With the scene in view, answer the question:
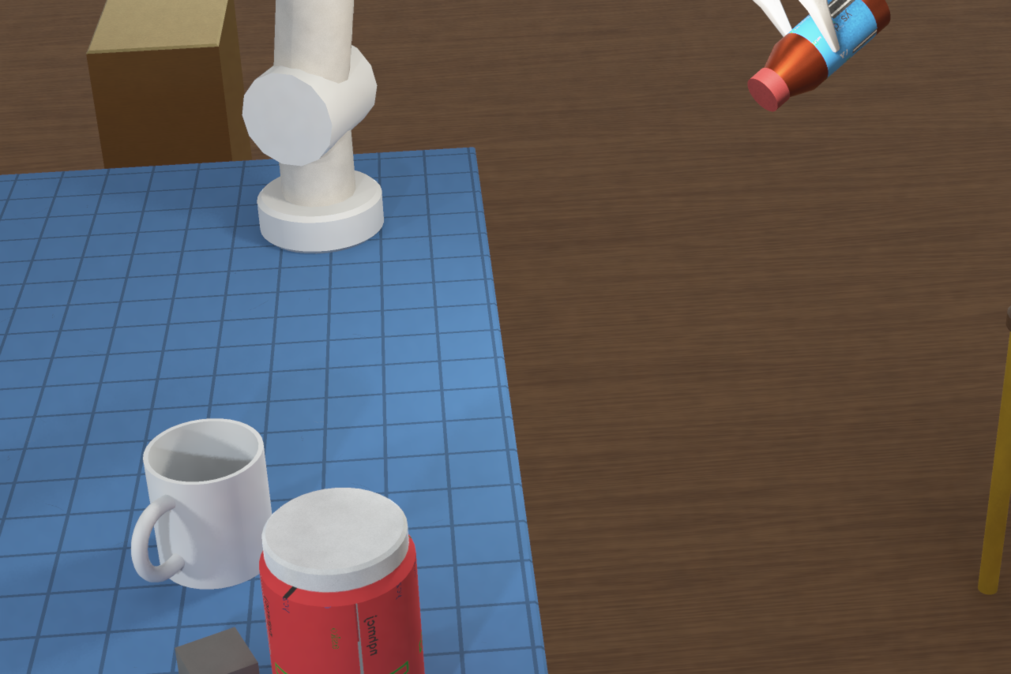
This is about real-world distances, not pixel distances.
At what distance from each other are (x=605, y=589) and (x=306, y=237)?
1.241 metres

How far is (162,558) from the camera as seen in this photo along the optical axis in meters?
1.112

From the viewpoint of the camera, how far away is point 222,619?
42.39 inches

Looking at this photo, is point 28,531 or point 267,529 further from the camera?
point 28,531

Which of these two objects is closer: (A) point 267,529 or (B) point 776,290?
(A) point 267,529

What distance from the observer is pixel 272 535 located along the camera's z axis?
933 millimetres

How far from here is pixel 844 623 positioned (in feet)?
8.252

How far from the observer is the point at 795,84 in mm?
1284

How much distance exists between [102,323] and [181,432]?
12.37 inches

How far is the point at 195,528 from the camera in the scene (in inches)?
42.54

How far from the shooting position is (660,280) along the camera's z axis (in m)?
3.429

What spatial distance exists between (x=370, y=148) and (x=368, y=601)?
10.405 ft

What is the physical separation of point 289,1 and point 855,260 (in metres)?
2.239

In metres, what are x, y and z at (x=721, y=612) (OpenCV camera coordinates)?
(0.312, 0.397, 2.546)

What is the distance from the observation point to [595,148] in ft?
13.075

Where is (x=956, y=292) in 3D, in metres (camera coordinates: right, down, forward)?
(0.857, -0.085, 3.349)

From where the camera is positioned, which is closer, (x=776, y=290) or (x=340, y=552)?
(x=340, y=552)
